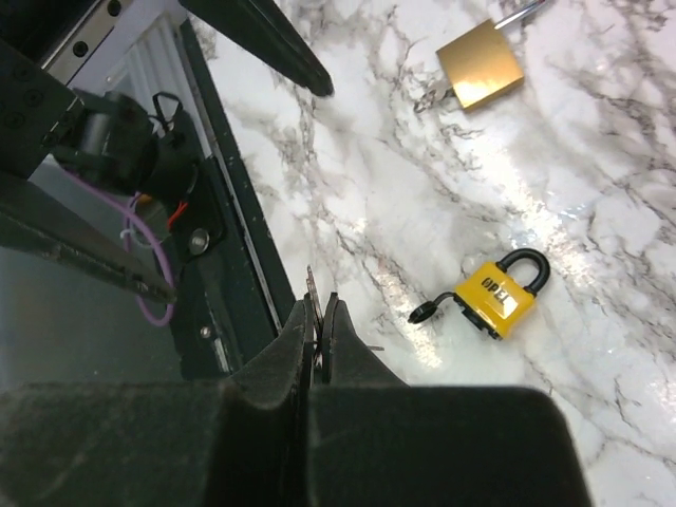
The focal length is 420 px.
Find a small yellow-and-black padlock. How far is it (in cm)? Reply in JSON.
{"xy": [499, 295], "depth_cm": 28.1}
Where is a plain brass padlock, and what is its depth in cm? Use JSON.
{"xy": [481, 63], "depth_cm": 33.5}
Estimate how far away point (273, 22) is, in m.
0.127
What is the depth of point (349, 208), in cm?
38.5
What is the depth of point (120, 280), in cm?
12.8
